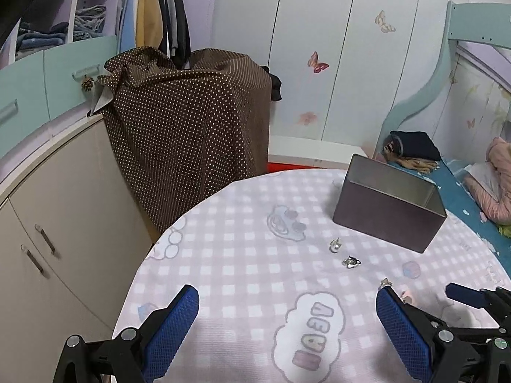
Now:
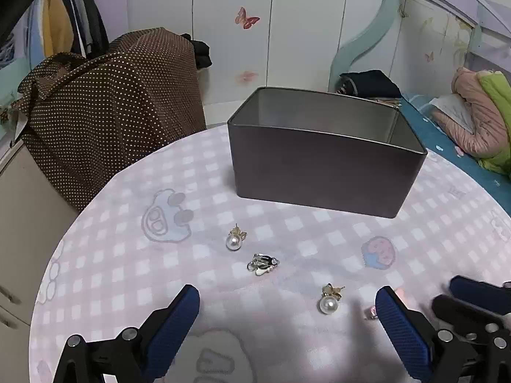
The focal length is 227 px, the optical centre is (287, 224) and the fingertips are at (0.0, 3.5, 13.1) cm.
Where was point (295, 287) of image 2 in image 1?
[367, 277]
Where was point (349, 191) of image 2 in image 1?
[399, 232]
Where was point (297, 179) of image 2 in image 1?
[373, 220]
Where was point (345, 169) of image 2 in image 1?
[400, 219]
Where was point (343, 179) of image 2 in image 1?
[398, 225]
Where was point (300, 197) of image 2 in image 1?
[370, 231]
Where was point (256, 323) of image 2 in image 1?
[346, 292]
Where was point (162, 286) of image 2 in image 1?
[287, 264]
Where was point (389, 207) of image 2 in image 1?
[419, 247]
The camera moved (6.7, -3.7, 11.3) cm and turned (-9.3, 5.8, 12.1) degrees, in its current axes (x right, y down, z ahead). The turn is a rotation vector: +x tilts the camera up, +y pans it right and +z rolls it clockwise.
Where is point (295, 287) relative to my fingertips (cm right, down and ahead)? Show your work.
Match in image 1: (367, 277)
Lens distortion: small
Corrected for the turn = (367, 277) rotated by (9.3, -5.8, -12.1) degrees = (346, 224)
Parallax in y = 224 − 287 = -63 px
Pixels from centre = 224 − 224 = 0 px
Depth = (focal length × move down − pixels from centre × move ahead) ÷ parallax = (227 × (-3.7) − 0 × 11.3) ÷ (-63) = (-839.9 − 0) ÷ (-63) = -839.9 ÷ (-63) = 13.3 cm
Right of the camera = (x − centre x) × depth ÷ focal length = (295 − 287) × 13.3 ÷ 227 = 0.5 cm
Down from the camera = (y − centre y) × depth ÷ focal length = (287 − 224) × 13.3 ÷ 227 = 3.7 cm
Offset = (right, down, depth) − fingertips = (0.5, 3.7, 13.3) − (0.0, 3.5, 13.1) = (0.5, 0.2, 0.2) cm
If I closed now, would that point be between the fingertips? yes
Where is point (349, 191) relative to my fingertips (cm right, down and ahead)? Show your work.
Match in image 1: (399, 232)
Lens distortion: too large to triangulate
Estimated depth ≈ 16.8 cm
Right of the camera = (x − centre x) × depth ÷ focal length = (349 − 287) × 16.8 ÷ 227 = 4.6 cm
Down from the camera = (y − centre y) × depth ÷ focal length = (191 − 224) × 16.8 ÷ 227 = -2.4 cm
Offset = (right, down, depth) − fingertips = (4.6, -2.4, 16.8) − (0.0, 3.5, 13.1) = (4.6, -5.9, 3.7) cm
If I closed now, would that point be between the fingertips? no
